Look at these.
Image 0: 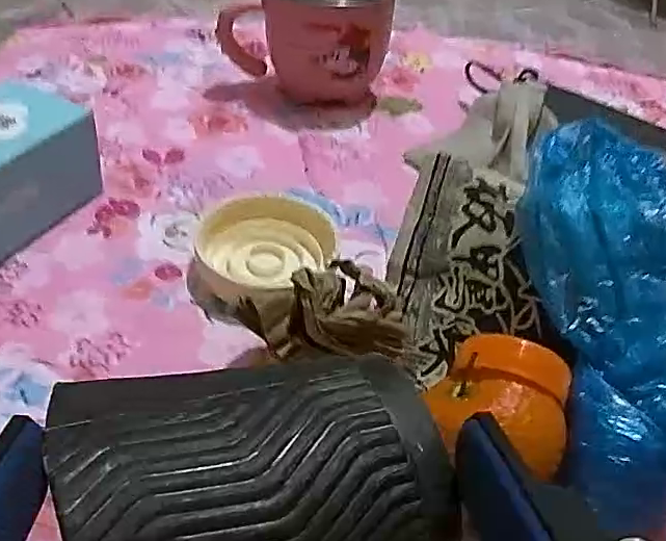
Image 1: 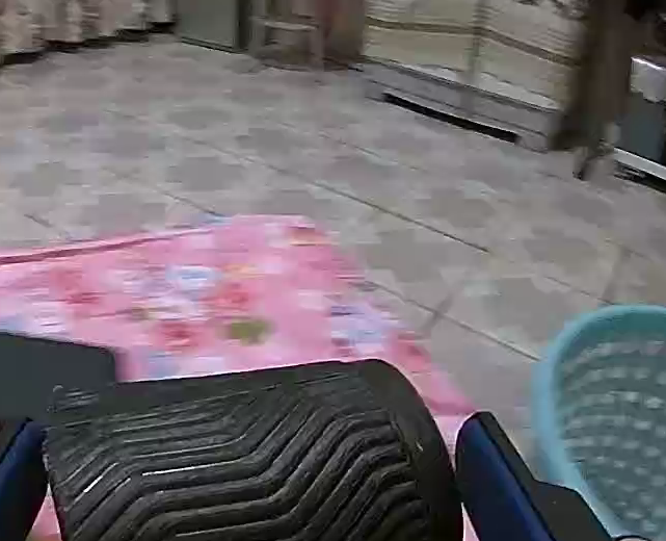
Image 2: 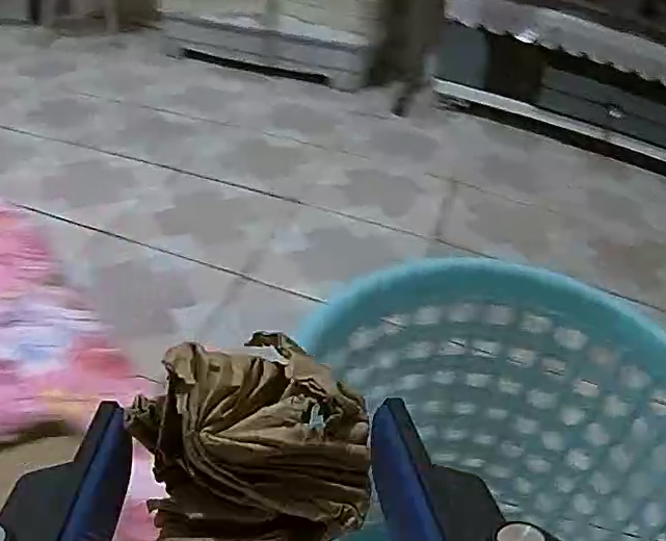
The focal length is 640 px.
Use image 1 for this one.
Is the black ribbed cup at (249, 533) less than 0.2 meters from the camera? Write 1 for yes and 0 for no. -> 1
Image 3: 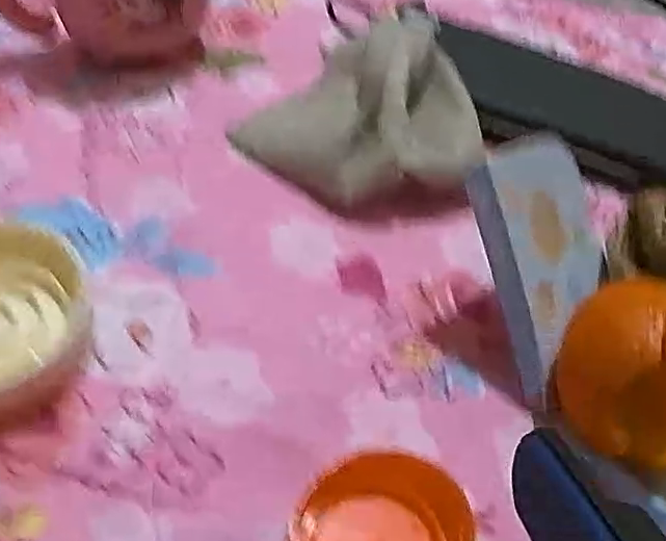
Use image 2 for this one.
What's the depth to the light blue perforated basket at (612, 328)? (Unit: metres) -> 0.345 meters.
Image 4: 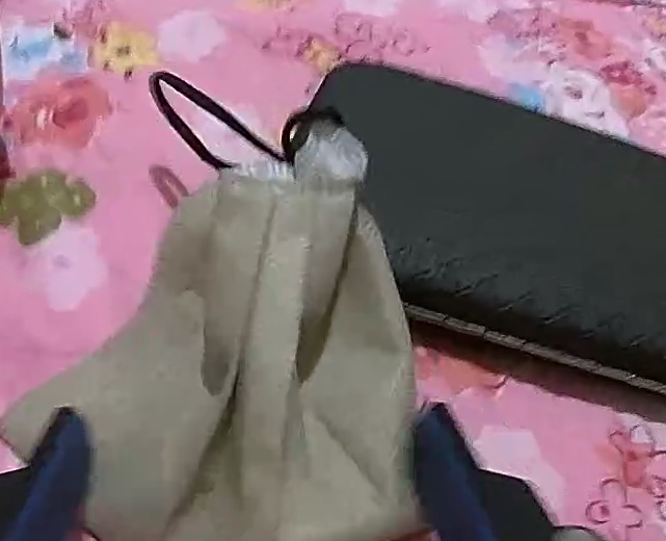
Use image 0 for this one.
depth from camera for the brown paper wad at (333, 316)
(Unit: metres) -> 0.205 meters.
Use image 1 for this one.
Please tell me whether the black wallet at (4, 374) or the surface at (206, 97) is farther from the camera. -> The surface at (206, 97).
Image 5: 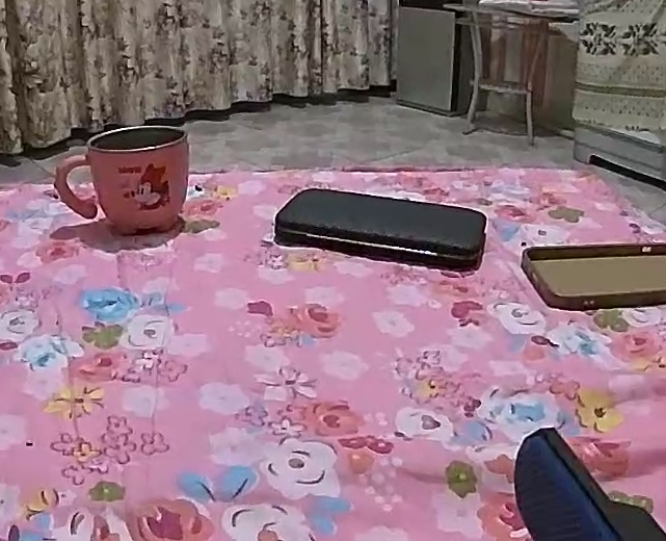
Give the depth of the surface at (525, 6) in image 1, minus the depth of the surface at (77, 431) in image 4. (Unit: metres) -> 1.752 meters.
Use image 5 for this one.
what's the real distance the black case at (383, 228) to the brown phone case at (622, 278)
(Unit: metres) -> 0.178 meters.
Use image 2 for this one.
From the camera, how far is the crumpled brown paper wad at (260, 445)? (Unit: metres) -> 0.109 meters.
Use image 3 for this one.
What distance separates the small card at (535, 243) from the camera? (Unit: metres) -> 0.168 meters.
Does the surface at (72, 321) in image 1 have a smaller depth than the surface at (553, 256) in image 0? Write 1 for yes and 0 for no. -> 0
